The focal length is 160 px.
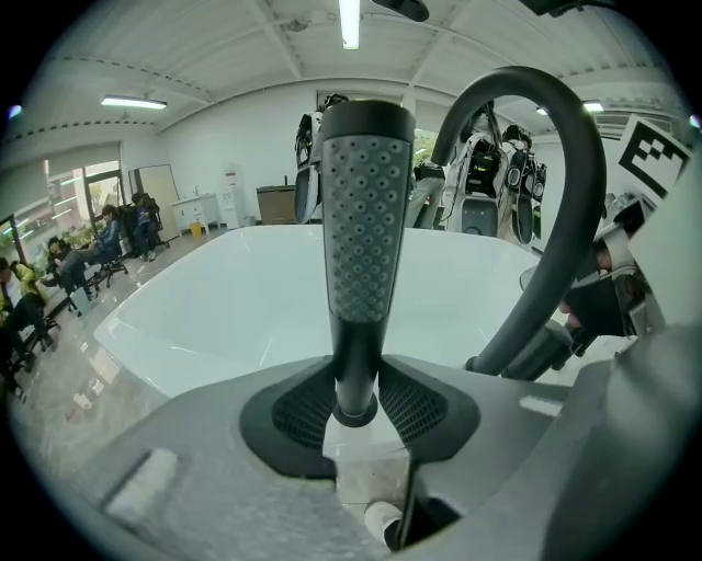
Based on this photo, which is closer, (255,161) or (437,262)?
(437,262)

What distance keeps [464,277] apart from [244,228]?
1.107m

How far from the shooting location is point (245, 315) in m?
0.603

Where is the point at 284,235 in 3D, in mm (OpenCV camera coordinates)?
(-312, -186, 684)

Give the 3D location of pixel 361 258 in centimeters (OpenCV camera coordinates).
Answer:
(0.2, -0.8, 6.9)

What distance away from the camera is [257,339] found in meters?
0.600

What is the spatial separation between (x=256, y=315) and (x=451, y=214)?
1327mm

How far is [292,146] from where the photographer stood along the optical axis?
2323 millimetres

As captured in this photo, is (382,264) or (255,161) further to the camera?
(255,161)

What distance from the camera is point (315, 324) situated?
76.3cm

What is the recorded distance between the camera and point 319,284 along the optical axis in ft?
2.537

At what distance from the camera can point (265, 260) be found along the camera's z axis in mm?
713

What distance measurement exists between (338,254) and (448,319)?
0.912 metres

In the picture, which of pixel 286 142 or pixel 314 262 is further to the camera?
pixel 286 142

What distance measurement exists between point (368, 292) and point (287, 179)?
10.845ft

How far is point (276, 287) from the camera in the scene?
2.491 ft

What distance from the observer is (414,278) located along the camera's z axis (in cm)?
78.6

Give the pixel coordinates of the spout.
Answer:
(565,208)
